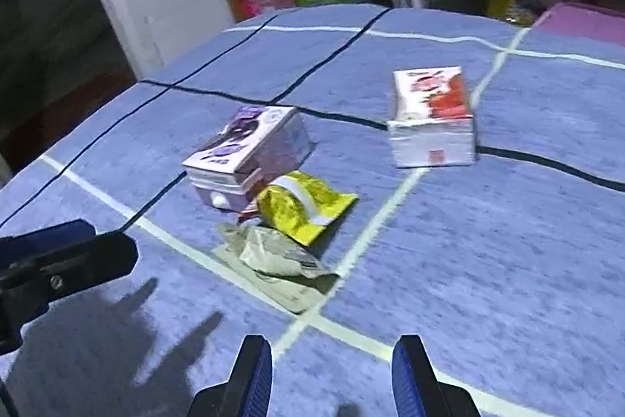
For my lab report, what is the width of the white box at column 432, row 127? I need it in cm.
~5.0 cm.
For this image, determine the depth of the white box at column 432, row 127. I need it in cm.
~26.1 cm.
